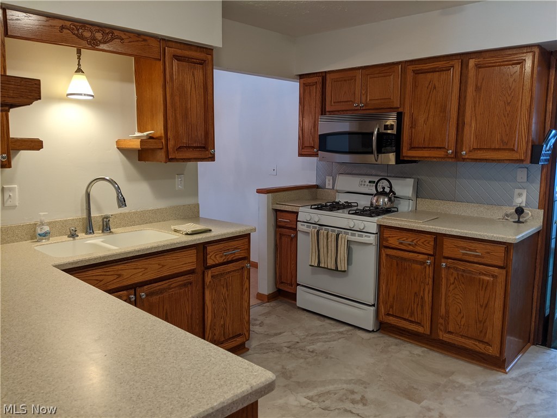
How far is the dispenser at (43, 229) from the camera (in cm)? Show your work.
Endpoints: (41, 212), (43, 241)
True span: about 16.9 cm
Apparent span = sqrt((43 - 41)^2 + (241 - 212)^2) = 29 px
Focal length: about 430 px
Depth = focal length * true span / apparent span = 430 * 16.9 / 29 = 250.6 cm
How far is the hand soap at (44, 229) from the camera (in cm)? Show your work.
Endpoints: (42, 212), (43, 241)
True span: about 16.8 cm
Apparent span = sqrt((43 - 42)^2 + (241 - 212)^2) = 29 px
Depth = focal length * true span / apparent span = 430 * 16.8 / 29 = 249.1 cm
